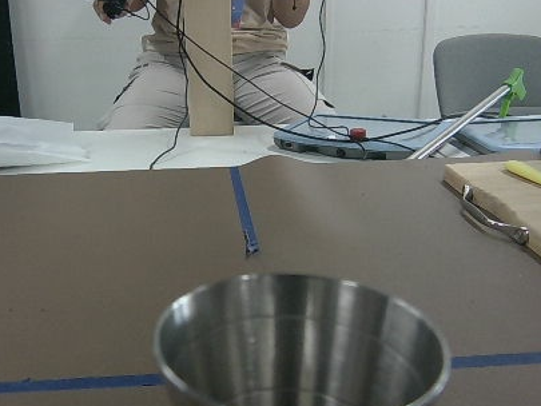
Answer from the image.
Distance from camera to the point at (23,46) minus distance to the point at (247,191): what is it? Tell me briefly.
By about 69.2 in.
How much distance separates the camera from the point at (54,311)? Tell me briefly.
15.6 in, roughly.
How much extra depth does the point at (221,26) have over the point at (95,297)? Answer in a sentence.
It's 32.5 in deeper.
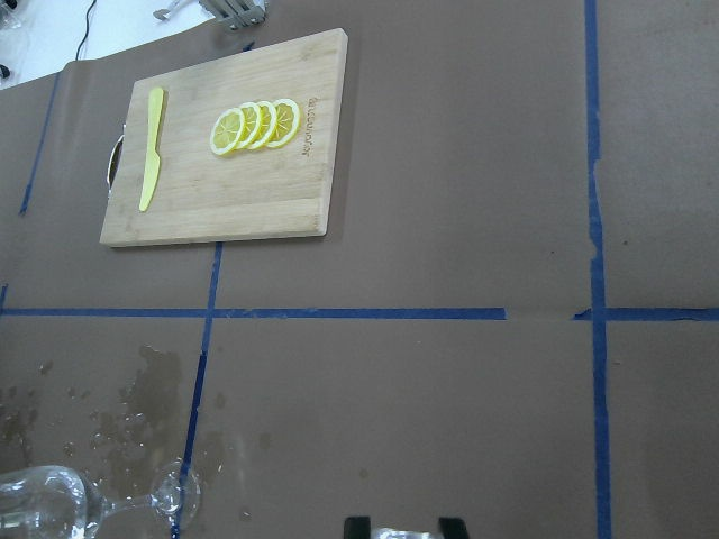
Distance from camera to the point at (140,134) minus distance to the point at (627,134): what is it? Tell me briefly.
By about 10.0 in.
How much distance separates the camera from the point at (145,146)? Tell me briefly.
26.6 in, roughly.
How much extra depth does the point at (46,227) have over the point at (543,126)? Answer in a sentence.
It's 11.4 in deeper.
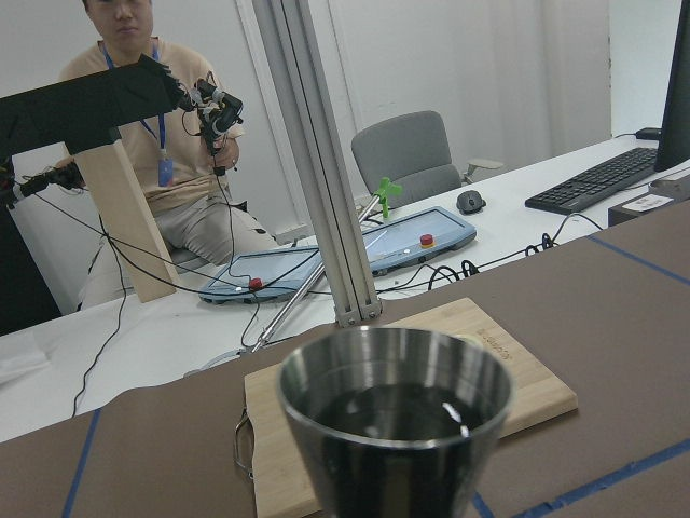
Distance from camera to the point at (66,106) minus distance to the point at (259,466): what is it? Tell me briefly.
By about 23.0 in.
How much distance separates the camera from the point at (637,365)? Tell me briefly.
21.1 in, roughly.
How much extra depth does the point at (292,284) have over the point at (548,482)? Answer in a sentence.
It's 26.2 in deeper.
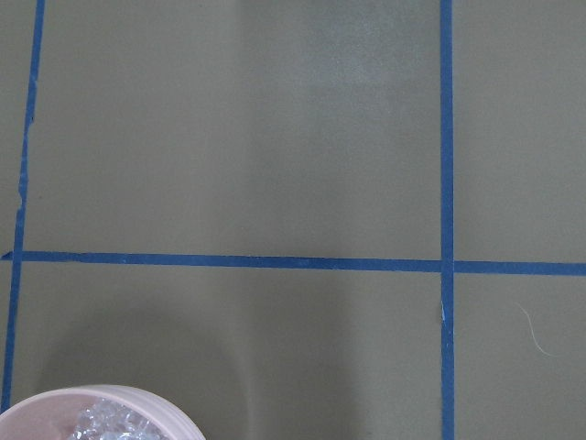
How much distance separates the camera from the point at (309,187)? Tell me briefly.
14.9 in, roughly.
